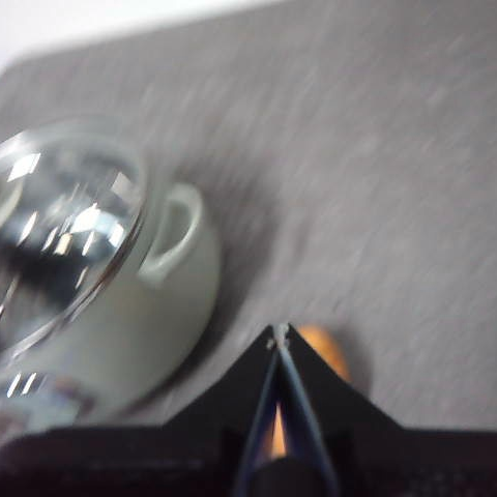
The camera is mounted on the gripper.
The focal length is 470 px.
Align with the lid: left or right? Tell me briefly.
The lid? left.
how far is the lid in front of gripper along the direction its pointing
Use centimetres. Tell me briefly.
Something like 26.5 centimeters.
